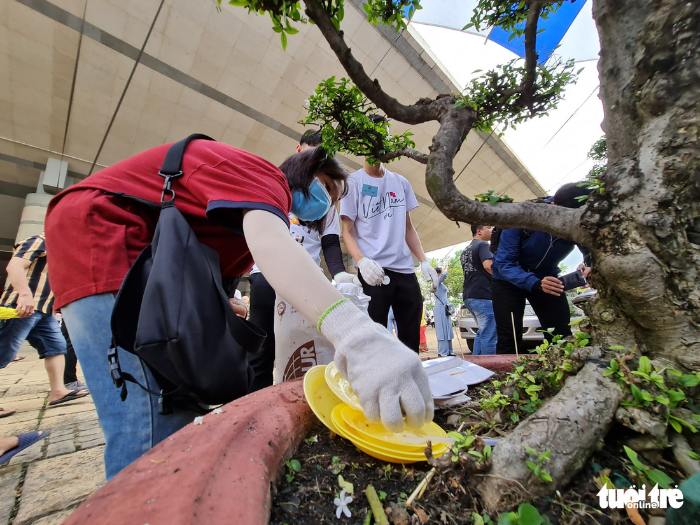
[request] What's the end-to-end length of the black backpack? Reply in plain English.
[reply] Based on the photo, the length of the black backpack is estimated at 50cm.
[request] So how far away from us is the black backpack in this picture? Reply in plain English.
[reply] The black backpack sits 65cm from the camera.
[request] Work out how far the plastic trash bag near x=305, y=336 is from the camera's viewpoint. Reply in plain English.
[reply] The distance between the lens and the plastic trash bag near x=305, y=336 is 119cm.
